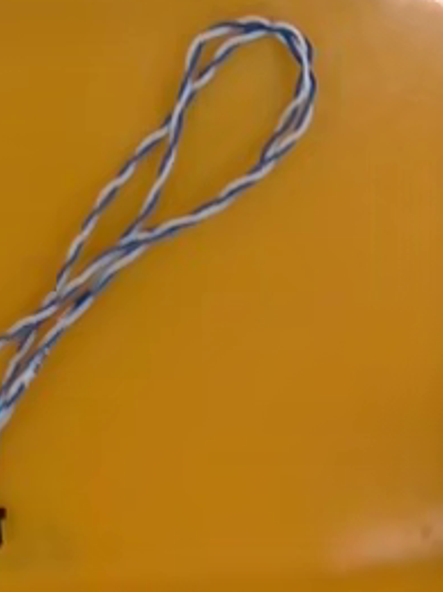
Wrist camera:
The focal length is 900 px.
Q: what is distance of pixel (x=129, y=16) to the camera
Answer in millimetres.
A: 210 millimetres
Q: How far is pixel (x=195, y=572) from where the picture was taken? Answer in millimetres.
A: 250 millimetres
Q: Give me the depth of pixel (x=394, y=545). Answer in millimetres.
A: 259 millimetres
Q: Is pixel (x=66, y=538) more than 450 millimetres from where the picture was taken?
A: no
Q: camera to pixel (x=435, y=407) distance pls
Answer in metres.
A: 0.249 metres
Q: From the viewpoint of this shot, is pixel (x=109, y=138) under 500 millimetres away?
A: yes
